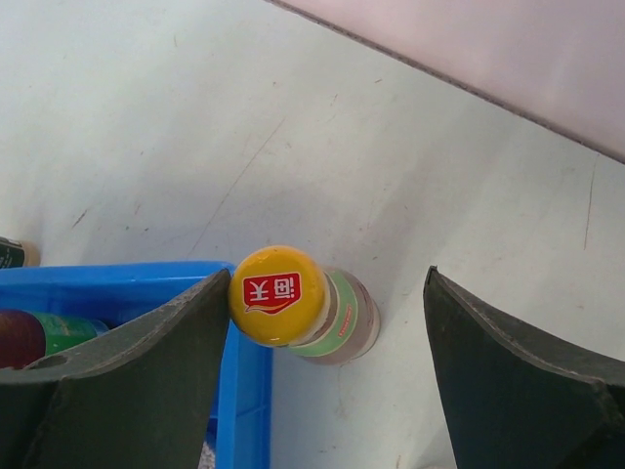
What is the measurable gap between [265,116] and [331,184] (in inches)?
3.55

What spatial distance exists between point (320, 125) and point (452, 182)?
4.76 inches

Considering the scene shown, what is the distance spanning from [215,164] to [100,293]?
140 mm

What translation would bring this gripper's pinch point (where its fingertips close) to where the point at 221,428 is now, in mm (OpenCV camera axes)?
(-55, 90, 83)

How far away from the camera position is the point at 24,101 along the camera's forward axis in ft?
1.43

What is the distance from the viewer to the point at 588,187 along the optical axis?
0.30 metres

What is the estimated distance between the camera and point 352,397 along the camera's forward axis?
0.30m

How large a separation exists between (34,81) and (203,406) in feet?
1.51

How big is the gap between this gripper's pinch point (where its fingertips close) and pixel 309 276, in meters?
0.01

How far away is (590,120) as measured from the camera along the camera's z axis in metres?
0.29

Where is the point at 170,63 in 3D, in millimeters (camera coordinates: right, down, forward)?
(-137, -165, 411)

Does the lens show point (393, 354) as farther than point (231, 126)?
No

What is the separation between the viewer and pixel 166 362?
0.293 feet

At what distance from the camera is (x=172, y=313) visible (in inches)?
4.04

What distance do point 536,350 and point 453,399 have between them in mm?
41

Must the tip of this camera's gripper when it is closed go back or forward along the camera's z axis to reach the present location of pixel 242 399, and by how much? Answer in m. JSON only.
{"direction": "forward", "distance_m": 0.099}

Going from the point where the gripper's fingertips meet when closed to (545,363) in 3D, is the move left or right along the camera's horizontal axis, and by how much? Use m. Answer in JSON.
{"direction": "right", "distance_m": 0.036}

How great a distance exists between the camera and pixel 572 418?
59 mm

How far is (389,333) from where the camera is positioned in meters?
0.31

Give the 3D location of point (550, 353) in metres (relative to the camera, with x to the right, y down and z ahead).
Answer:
(0.045, 0.023, 0.077)

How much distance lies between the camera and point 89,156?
0.40 m

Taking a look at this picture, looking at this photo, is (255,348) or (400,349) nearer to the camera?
(255,348)

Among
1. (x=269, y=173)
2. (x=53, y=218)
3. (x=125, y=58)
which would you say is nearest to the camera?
(x=269, y=173)

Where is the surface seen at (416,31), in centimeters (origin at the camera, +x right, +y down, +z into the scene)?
(8.2, -16.0, 32.8)

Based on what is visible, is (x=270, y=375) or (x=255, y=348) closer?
(x=255, y=348)

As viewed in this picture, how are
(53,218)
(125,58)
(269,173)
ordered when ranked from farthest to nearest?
1. (125,58)
2. (53,218)
3. (269,173)
